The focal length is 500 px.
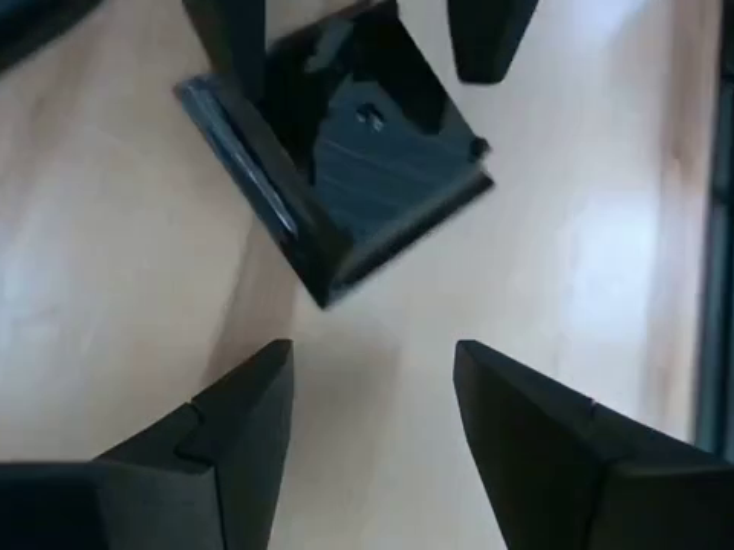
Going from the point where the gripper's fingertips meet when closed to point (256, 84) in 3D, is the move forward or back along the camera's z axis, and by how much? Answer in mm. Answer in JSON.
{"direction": "back", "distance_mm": 20}

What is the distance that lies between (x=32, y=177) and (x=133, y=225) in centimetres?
2.2

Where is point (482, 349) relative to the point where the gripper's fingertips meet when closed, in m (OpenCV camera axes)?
(0.021, -0.005, -0.007)

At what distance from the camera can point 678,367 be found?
15.8 cm

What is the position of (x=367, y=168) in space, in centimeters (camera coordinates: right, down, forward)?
(0.0, -2.5, 11.7)

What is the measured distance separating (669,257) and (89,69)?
17.2 centimetres

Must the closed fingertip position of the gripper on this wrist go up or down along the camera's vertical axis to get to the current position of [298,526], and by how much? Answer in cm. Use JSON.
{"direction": "down", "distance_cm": 3.6}

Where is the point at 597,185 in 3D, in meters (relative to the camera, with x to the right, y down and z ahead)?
(0.070, -0.027, 0.157)

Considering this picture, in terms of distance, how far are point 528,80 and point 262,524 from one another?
14.0 cm

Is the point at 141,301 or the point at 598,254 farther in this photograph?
the point at 598,254

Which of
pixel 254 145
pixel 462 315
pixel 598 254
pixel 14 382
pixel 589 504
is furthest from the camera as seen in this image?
pixel 598 254

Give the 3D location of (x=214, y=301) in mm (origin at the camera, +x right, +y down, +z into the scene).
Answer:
(-34, 6, 108)

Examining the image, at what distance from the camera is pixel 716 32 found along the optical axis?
0.189 metres

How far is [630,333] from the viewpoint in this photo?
153 mm

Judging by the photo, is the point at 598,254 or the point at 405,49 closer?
the point at 405,49

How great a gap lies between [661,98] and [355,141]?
120 mm

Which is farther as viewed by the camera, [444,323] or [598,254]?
[598,254]

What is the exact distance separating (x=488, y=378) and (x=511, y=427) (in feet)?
0.033

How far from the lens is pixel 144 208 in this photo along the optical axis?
105mm

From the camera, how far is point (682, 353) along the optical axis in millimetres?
160

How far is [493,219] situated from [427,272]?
0.026m

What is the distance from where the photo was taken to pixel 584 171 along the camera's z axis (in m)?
0.155

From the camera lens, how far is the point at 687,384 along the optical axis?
0.159 metres

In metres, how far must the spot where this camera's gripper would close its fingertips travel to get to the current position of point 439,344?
0.024

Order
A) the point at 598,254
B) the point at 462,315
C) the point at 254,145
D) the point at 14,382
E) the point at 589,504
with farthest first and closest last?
the point at 598,254 → the point at 462,315 → the point at 254,145 → the point at 14,382 → the point at 589,504

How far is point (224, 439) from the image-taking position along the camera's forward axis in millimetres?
62

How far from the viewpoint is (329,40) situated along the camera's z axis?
118 millimetres
